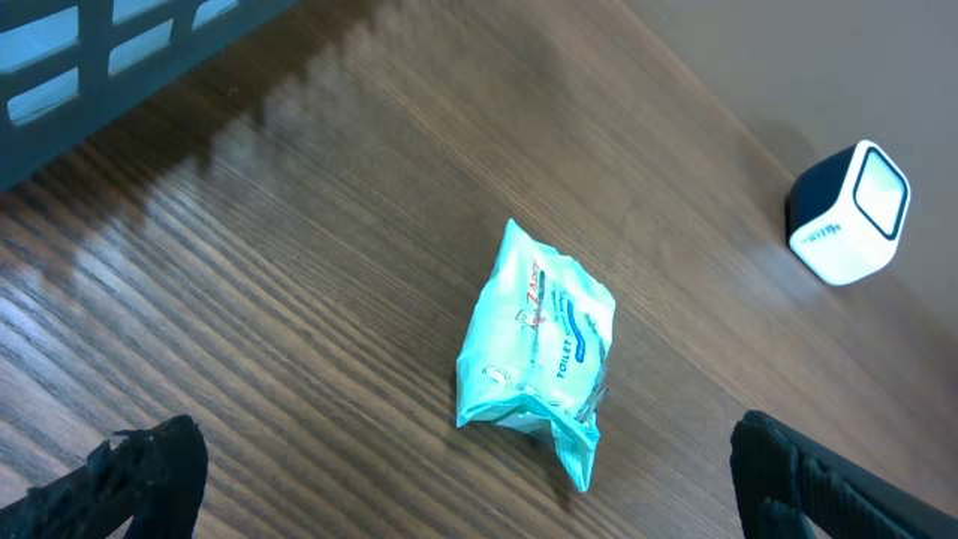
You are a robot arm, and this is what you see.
If the camera fired its flash, would the white barcode scanner catch more of that light than the teal packet seen at (530, 364)?
[A] yes [B] no

[B]

With sorted(objs, key=lambda o: -o.x), would the white barcode scanner appear after or before a detection at the image's centre column?
[A] before [B] after

[A]

To pass between the white barcode scanner and the teal packet seen at (530, 364) without going around either, which side of the teal packet seen at (530, 364) should the fingers skim past, right or left?
[A] left [B] right

[B]

For an observer way out past the white barcode scanner and the teal packet seen at (530, 364), facing the camera, which would be the background object, the white barcode scanner or the teal packet seen at (530, 364)?
[A] the teal packet [B] the white barcode scanner

[A]

